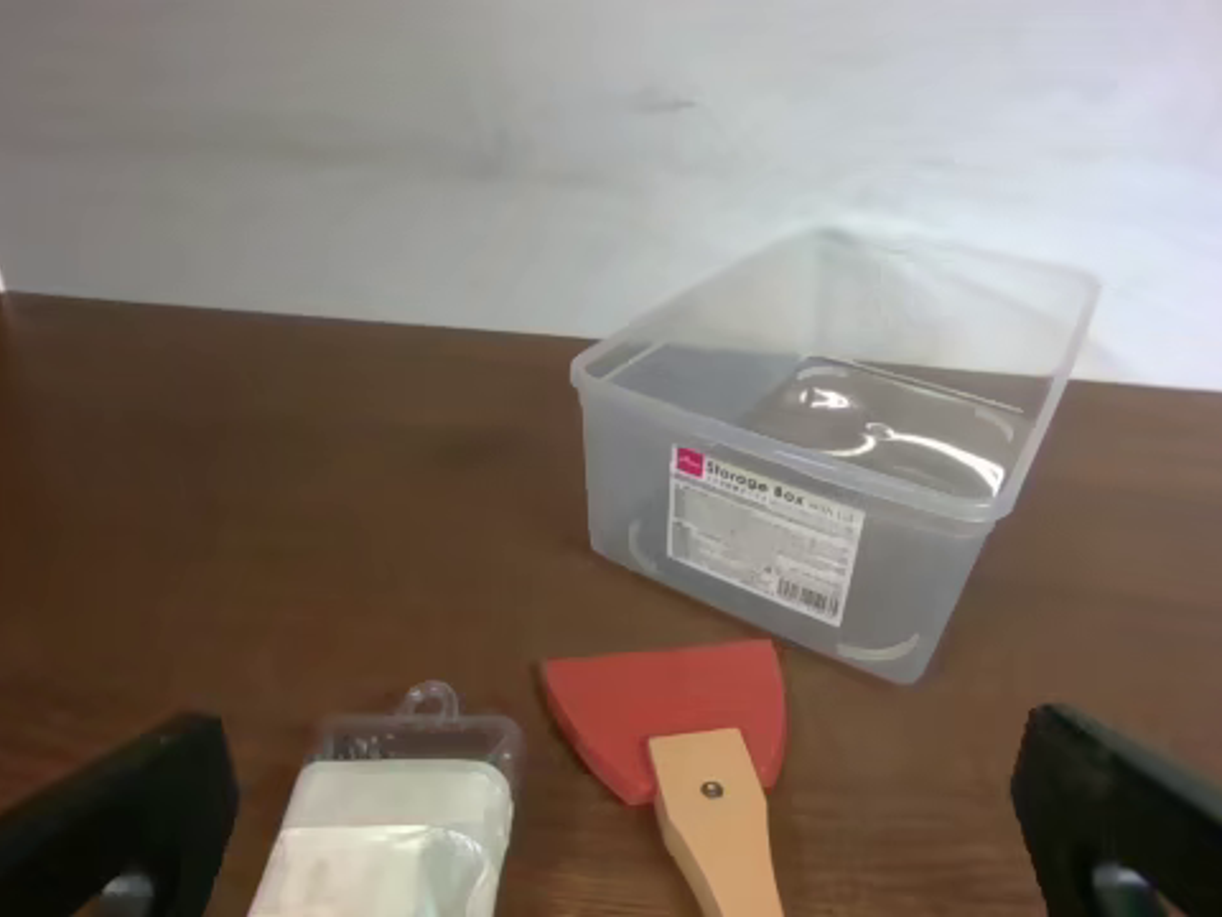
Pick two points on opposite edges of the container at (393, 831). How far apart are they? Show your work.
Actual span ≈ 6.6 cm
Opposite edges: (291, 799), (512, 799)
Span in pixels = 512 - 291 = 221 px
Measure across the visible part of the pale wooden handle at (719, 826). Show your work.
Actual span ≈ 3.3 cm
Opposite edges: (663, 834), (764, 820)
Span in pixels = √((764 - 663)² + (834 - 820)²) = 102 px
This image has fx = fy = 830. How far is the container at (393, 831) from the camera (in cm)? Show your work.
Distance = focal length × actual span / span in pixels = 830 × 6.6 / 221 = 24.8 cm
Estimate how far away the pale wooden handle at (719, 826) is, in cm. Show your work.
Distance = focal length × actual span / span in pixels = 830 × 3.3 / 102 = 26.9 cm
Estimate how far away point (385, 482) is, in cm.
45.5
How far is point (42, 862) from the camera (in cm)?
6.6
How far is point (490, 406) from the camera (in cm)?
53.7
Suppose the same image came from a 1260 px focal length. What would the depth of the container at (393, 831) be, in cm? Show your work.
Distance = focal length × actual span / span in pixels = 1260 × 6.6 / 221 = 37.6 cm
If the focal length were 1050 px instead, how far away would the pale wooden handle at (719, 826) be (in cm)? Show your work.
Distance = focal length × actual span / span in pixels = 1050 × 3.3 / 102 = 34.0 cm
